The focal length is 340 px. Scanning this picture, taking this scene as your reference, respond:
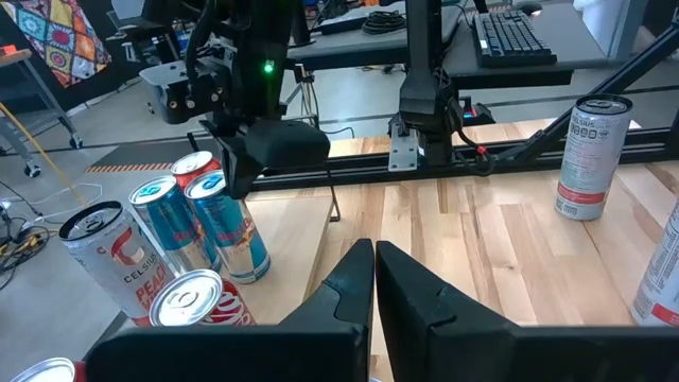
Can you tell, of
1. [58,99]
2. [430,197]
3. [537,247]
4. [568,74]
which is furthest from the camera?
[58,99]

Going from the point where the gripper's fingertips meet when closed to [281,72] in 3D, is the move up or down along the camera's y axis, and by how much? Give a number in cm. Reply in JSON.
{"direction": "up", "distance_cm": 12.4}

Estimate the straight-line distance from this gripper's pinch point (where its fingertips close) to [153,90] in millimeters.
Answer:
223

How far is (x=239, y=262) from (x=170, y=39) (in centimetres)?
438.3

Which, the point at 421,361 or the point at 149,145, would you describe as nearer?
the point at 421,361

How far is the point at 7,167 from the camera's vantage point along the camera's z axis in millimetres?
3513

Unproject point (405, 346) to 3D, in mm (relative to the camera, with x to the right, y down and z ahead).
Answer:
(13, 32, 71)

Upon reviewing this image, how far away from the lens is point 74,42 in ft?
15.451

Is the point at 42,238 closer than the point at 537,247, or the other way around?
the point at 537,247

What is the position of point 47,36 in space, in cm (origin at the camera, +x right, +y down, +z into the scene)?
(-384.7, -205.2, 442.9)

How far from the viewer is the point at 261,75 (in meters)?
0.284

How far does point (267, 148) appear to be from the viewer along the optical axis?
0.816 ft

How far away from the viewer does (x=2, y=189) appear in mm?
3020

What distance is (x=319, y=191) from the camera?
2.067 feet

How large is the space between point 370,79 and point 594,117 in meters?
3.573

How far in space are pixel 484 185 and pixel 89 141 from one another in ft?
14.510

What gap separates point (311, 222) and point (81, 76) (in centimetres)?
586.8

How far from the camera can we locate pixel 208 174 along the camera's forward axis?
38.1 centimetres

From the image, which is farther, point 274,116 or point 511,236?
point 511,236

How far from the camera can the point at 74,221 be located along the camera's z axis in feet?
1.025

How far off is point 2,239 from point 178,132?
1605 millimetres

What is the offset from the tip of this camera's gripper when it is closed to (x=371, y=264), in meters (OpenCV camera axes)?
(-0.003, -0.002, -0.025)

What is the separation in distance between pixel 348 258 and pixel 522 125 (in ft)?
2.317

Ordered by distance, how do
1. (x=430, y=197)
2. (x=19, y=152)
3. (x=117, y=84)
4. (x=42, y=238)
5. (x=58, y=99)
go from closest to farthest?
(x=430, y=197)
(x=42, y=238)
(x=19, y=152)
(x=58, y=99)
(x=117, y=84)

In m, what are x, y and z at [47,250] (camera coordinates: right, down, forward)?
(-1.922, 0.369, 2.210)

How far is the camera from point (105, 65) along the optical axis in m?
5.031

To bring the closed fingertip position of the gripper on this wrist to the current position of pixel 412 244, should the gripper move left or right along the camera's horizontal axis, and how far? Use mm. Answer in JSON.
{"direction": "right", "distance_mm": 88}
